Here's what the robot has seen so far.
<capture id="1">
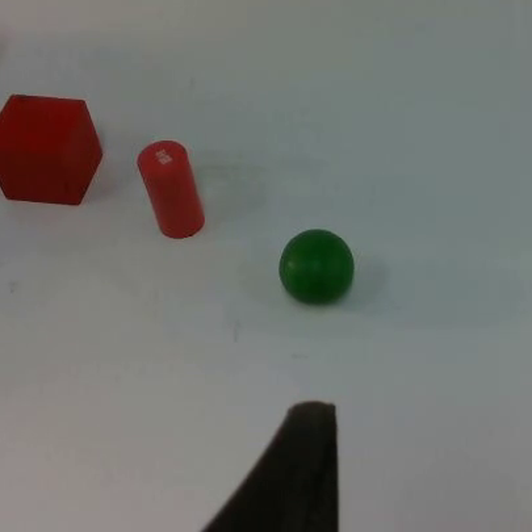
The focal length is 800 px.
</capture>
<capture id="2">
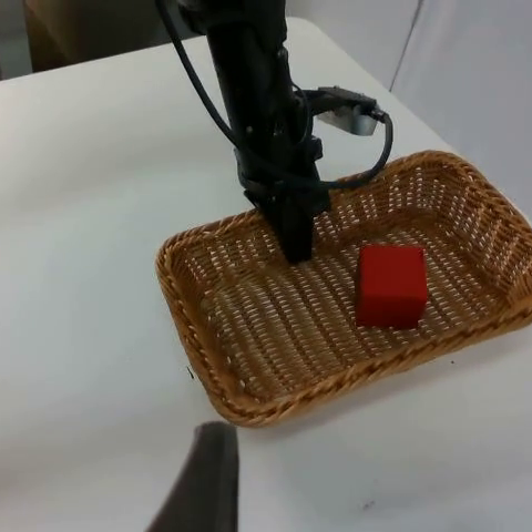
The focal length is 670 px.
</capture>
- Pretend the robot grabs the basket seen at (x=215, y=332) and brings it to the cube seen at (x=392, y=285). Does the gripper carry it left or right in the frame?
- right
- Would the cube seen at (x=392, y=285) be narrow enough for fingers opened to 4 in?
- yes
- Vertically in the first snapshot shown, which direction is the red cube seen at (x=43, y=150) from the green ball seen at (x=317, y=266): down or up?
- up
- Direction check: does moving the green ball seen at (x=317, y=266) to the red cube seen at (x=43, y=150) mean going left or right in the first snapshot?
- left
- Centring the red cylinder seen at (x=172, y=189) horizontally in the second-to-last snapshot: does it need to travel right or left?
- right
